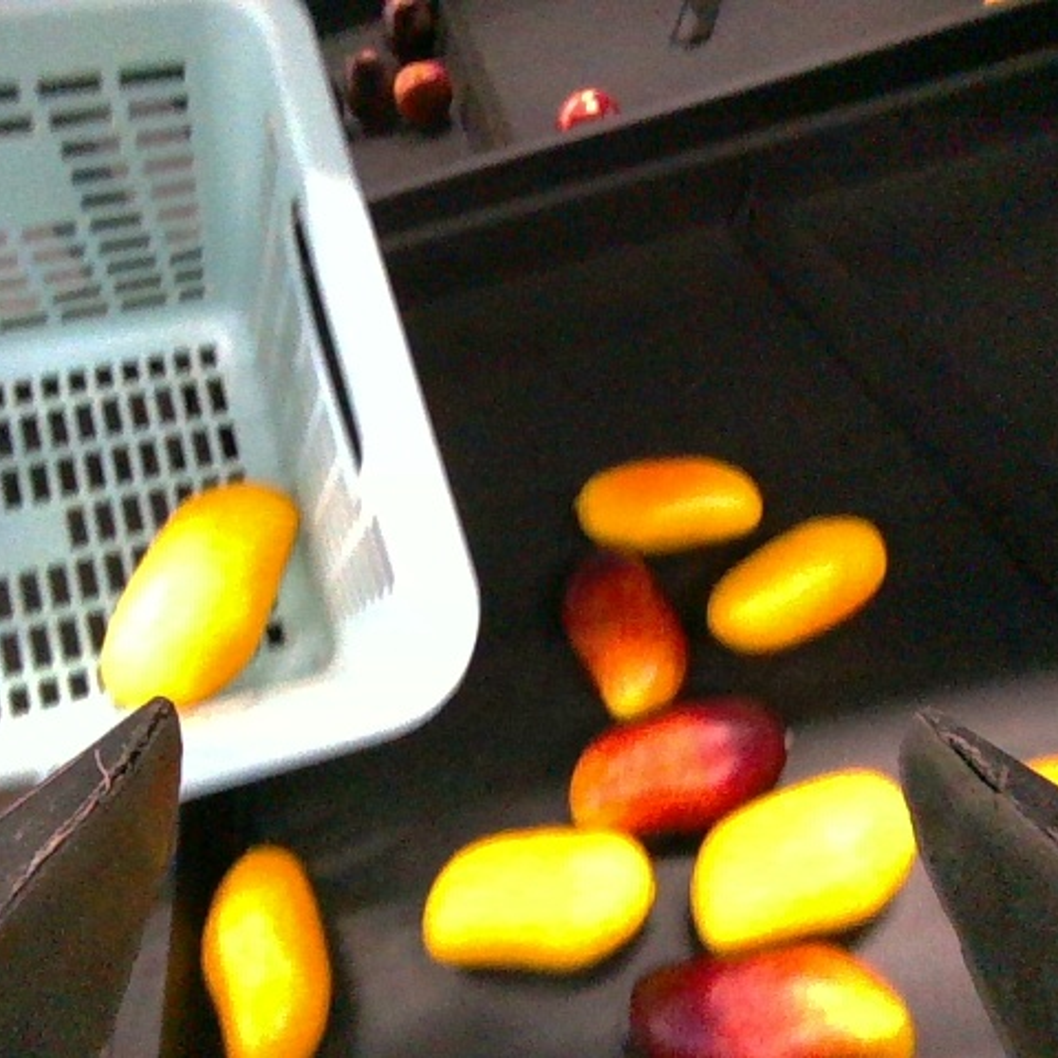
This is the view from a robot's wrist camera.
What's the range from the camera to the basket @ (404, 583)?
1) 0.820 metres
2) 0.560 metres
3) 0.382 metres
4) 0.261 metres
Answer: 4) 0.261 metres
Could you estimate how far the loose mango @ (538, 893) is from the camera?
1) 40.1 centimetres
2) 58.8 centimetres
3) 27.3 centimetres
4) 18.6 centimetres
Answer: 1) 40.1 centimetres
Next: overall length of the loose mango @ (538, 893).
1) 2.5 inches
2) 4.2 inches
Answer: 2) 4.2 inches
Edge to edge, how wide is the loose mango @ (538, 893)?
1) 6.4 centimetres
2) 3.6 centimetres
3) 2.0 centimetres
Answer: 1) 6.4 centimetres
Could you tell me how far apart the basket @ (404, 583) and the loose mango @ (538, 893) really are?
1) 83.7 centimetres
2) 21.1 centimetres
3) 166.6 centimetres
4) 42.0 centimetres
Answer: 2) 21.1 centimetres
